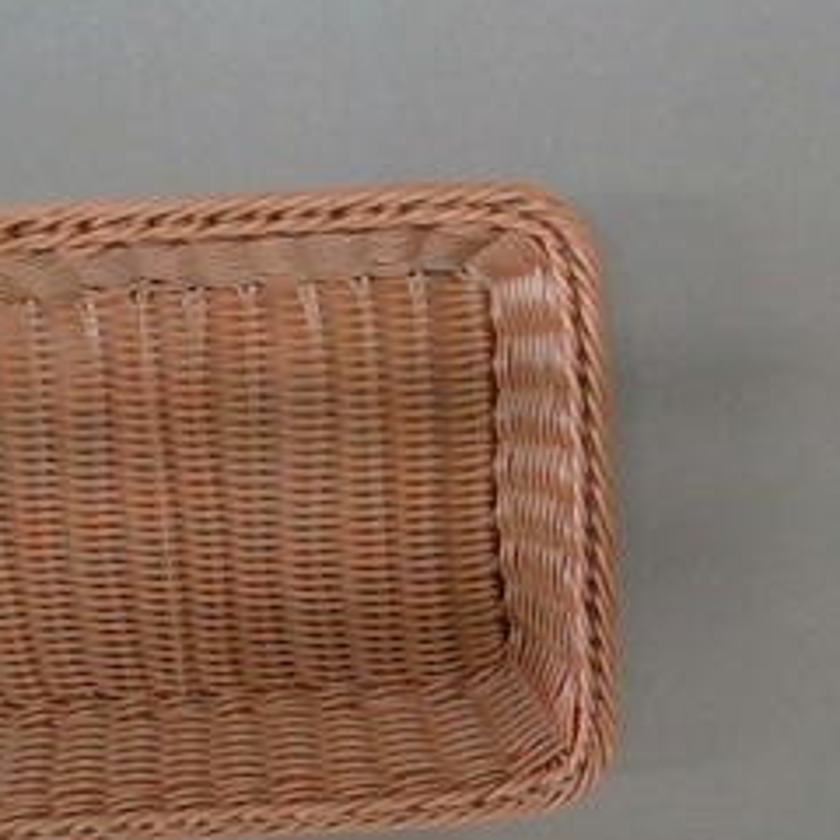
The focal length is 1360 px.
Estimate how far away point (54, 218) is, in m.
0.466
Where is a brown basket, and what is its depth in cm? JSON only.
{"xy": [120, 519], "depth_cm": 55.1}
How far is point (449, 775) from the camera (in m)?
0.532
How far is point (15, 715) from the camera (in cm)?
56.8
